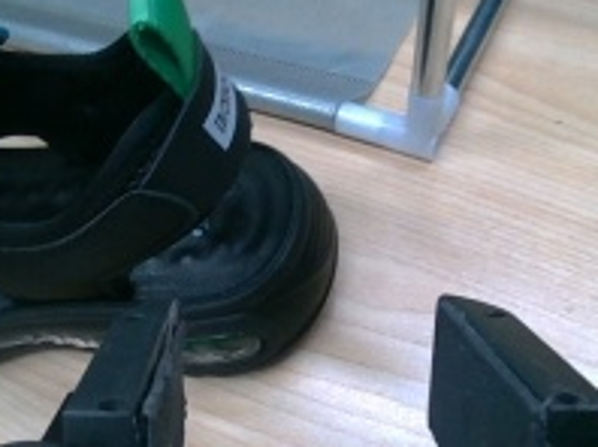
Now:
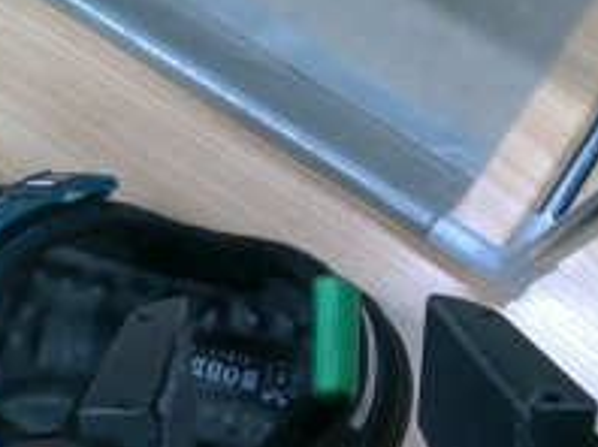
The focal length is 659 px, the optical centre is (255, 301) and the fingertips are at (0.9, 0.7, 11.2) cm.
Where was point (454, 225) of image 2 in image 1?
[355, 106]
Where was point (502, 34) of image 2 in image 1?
out of view
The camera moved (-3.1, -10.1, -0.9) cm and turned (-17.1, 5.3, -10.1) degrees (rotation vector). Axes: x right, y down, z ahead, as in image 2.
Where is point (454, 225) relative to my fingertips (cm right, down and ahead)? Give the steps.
Match in image 1: (355, 106)
Lens distortion: small
Corrected for the turn = (355, 106) rotated by (17.1, -5.3, 10.1) degrees = (359, -112)
Disparity in y = -112 - 225 = -337 px
Pixels from centre = -112 - 301 = -413 px
Depth = (focal length × move down - pixels from centre × move ahead) / disparity = (659 × (-10.1) - (-413) × (-0.9)) / (-337) = (-6655.9 - 371.7) / (-337) = -7027.6 / (-337) = 20.9 cm
Right of the camera = (x - centre x) × depth / focal length = (454 - 255) × 20.9 / 659 = 6.3 cm
Down from the camera = (y - centre y) × depth / focal length = (225 - 301) × 20.9 / 659 = -2.4 cm
From the fingertips = (right, down, depth) - fingertips = (6.3, -2.4, 20.9) - (0.9, 0.7, 11.2) = (5.4, -3.1, 9.7) cm
Between the fingers? no
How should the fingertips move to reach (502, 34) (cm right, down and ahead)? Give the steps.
Match in image 1: out of view, so can't triangulate
Depth ≈ 23.6 cm
Right of the camera = (x - centre x) × depth / focal length = (502 - 255) × 23.6 / 659 = 8.8 cm
Down from the camera = (y - centre y) × depth / focal length = (34 - 301) × 23.6 / 659 = -9.6 cm
From the fingertips = (right, down, depth) - fingertips = (8.8, -9.6, 23.6) - (0.9, 0.7, 11.2) = (7.9, -10.3, 12.4) cm
Between the fingers? no
